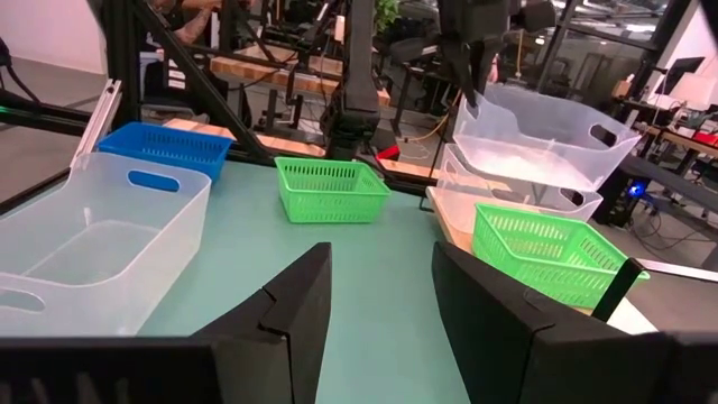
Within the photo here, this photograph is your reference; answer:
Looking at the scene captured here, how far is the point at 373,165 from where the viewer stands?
2.209ft

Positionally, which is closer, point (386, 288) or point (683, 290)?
point (386, 288)

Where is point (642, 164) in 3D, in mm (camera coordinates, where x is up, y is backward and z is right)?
(311, -3048, 2369)

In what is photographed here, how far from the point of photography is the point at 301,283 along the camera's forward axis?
78mm

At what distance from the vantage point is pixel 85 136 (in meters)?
0.506

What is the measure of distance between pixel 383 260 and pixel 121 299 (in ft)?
0.946

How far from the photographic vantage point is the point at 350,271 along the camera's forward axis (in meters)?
0.431

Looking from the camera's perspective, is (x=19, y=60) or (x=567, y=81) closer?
(x=19, y=60)

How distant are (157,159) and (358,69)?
326mm

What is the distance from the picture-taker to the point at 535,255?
0.465 meters

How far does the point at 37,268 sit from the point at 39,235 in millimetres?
31

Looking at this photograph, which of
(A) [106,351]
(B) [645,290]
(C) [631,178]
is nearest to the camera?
(A) [106,351]

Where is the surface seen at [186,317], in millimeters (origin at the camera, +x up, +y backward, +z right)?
(-102, -321, -153)

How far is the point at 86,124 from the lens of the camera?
1.862 ft

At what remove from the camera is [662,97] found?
2.971 m

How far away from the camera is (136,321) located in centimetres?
28.7

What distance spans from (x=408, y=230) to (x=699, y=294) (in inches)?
108.00

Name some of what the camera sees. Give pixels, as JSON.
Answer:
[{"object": "clear basket", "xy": [550, 129]}]
